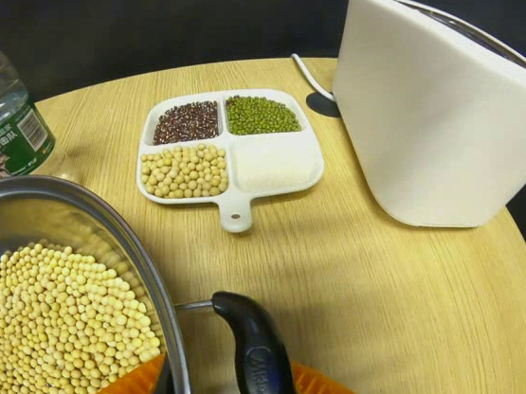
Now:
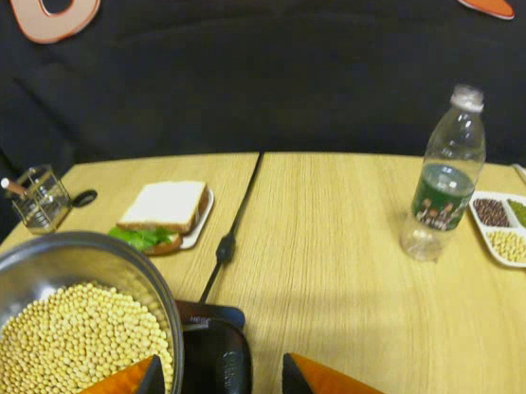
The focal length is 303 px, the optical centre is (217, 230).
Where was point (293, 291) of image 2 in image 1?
hidden
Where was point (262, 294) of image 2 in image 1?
hidden
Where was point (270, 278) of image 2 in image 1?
hidden
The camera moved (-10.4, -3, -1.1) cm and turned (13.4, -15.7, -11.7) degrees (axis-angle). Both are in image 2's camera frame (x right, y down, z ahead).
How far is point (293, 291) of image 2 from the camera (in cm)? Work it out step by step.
In image 1: hidden, so can't triangulate
Estimated depth ≈ 25.9 cm
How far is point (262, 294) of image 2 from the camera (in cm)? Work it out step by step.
In image 1: hidden, so can't triangulate
Estimated depth ≈ 26.6 cm
